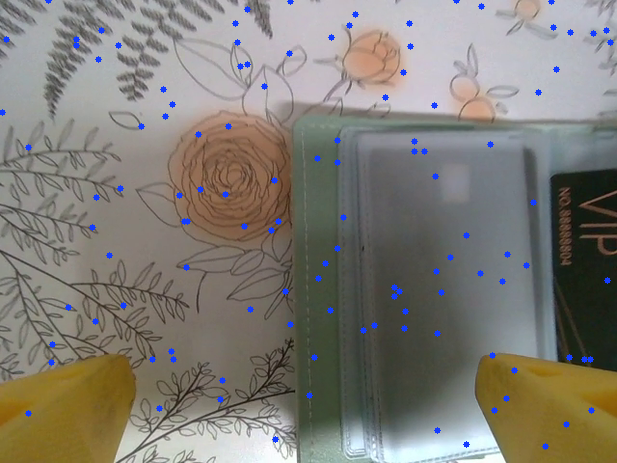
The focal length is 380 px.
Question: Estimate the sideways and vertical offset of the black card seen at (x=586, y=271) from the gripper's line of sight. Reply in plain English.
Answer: That's 0.086 m right and 0.009 m up.

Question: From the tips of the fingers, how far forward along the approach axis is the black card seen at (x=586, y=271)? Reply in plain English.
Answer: About 0.032 m along the axis.

